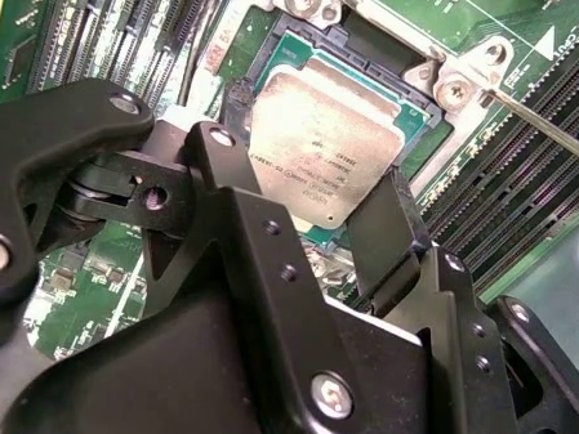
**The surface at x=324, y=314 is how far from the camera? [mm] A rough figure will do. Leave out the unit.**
79

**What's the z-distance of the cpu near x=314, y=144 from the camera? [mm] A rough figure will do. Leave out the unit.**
143

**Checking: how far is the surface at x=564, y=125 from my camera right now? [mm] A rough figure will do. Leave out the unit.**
145

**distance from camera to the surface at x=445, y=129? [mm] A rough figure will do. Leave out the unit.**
147

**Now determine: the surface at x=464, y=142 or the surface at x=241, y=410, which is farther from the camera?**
surface at x=464, y=142

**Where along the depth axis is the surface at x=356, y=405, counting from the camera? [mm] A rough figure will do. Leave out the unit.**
67

